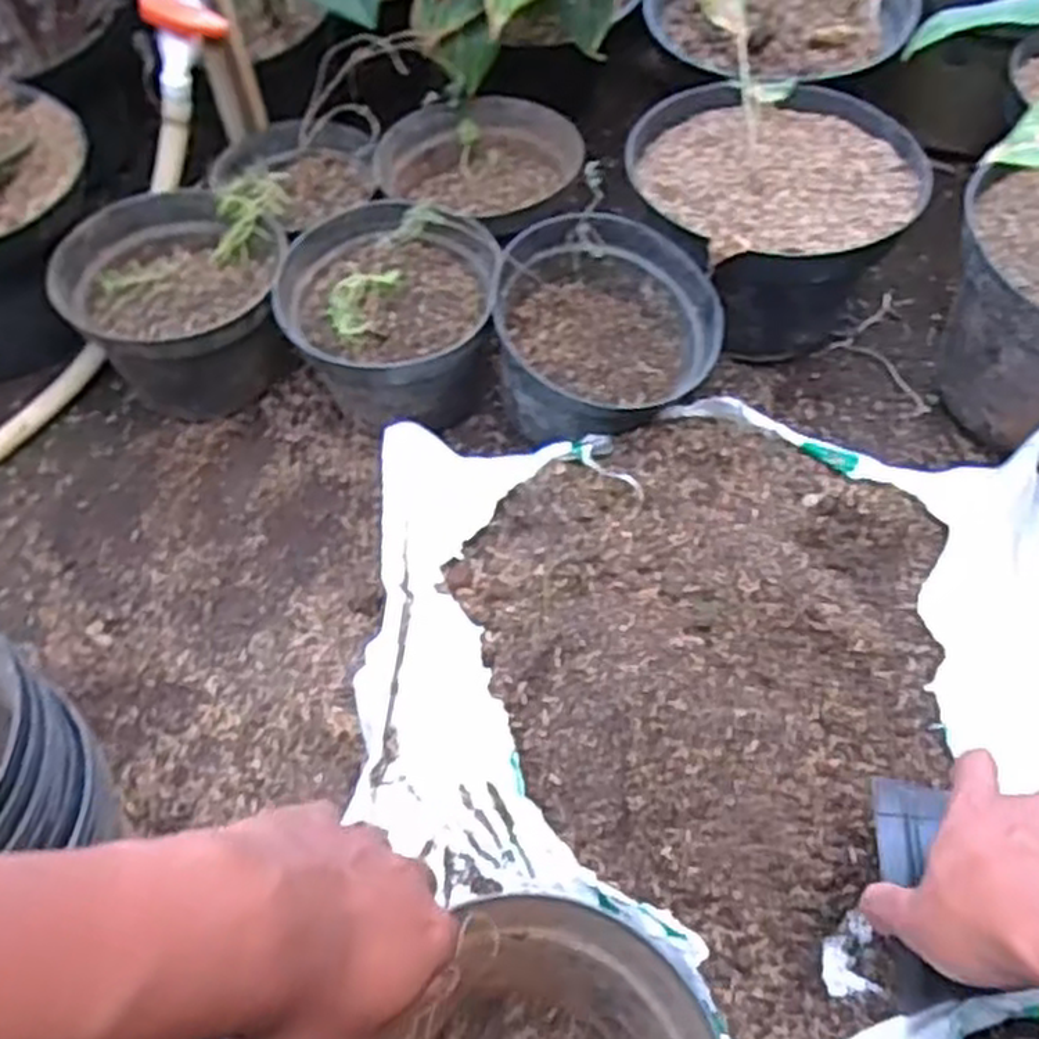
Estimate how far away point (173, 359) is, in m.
0.742
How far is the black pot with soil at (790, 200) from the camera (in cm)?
83.5
